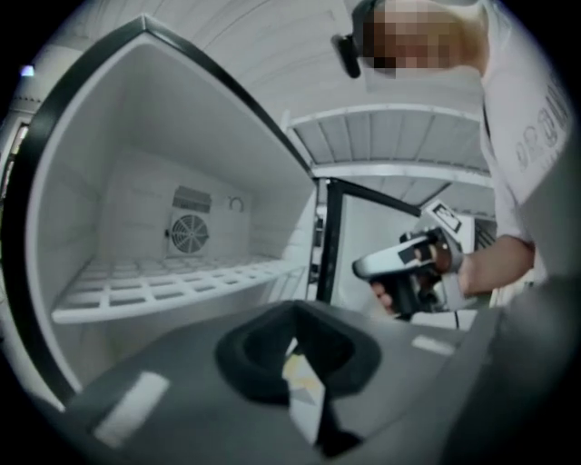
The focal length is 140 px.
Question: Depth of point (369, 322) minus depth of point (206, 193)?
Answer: -21.8 cm

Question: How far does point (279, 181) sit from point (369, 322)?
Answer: 30.4 cm

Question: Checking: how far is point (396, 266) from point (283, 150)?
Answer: 22.0 cm

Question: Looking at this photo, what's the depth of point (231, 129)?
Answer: 14.3 cm

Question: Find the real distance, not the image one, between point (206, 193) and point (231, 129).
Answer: 18.7 cm

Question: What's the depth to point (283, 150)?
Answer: 19.0 cm

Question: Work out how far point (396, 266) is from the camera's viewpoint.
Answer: 13.5 cm

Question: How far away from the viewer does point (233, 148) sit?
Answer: 18.5 cm

